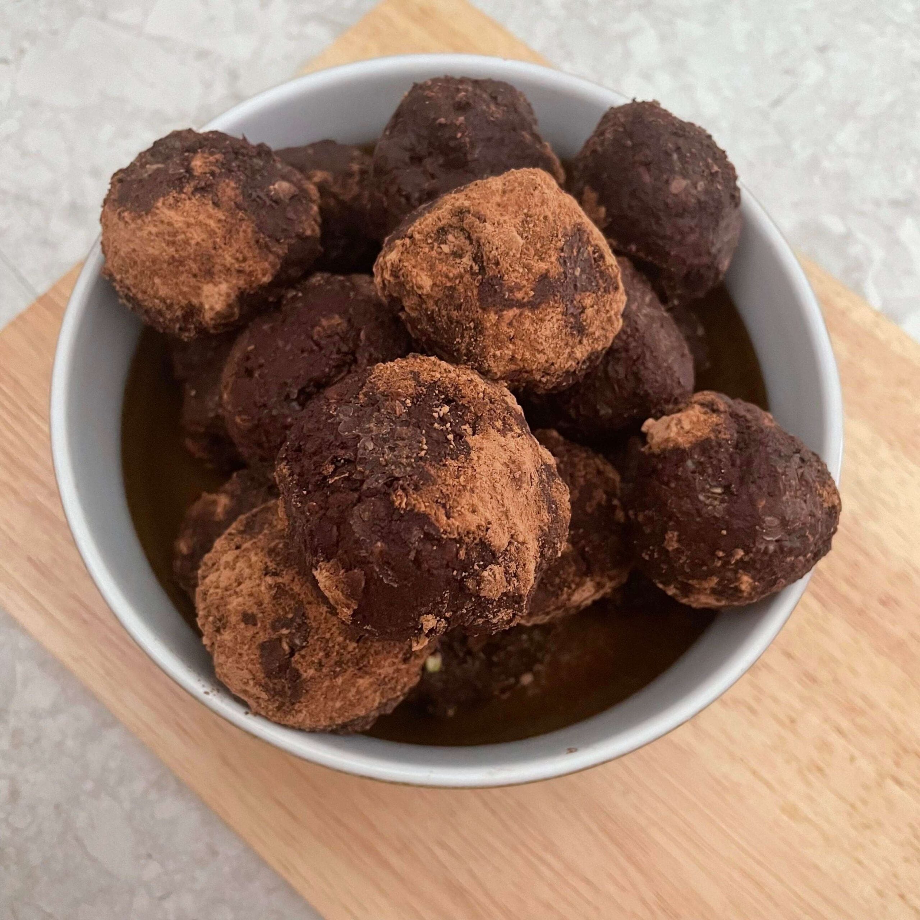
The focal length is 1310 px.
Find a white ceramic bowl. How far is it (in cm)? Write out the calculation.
Pixel: (178, 645)
Opposite edges: (56, 435), (840, 452)
Size in pixels = sqrt((840 - 56)^2 + (452 - 435)^2) = 784 px
True size: about 12.6 cm
Distance = focal length * true size / size in pixels = 1310 * 12.6 / 784 = 21.1 cm
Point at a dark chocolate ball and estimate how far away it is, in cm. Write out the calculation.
Pixel: (421, 498)
Opposite edges: (314, 399), (529, 598)
Size in pixels = sqrt((529 - 314)^2 + (598 - 399)^2) = 293 px
True size: about 4.0 cm
Distance = focal length * true size / size in pixels = 1310 * 4.0 / 293 = 17.9 cm
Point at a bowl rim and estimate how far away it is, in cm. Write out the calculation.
Pixel: (370, 760)
Opposite edges: (61, 495), (839, 473)
Size in pixels = sqrt((839 - 61)^2 + (495 - 473)^2) = 778 px
True size: about 11.8 cm
Distance = focal length * true size / size in pixels = 1310 * 11.8 / 778 = 19.9 cm
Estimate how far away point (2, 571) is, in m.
0.241
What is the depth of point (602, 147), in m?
0.215
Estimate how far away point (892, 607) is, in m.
0.239
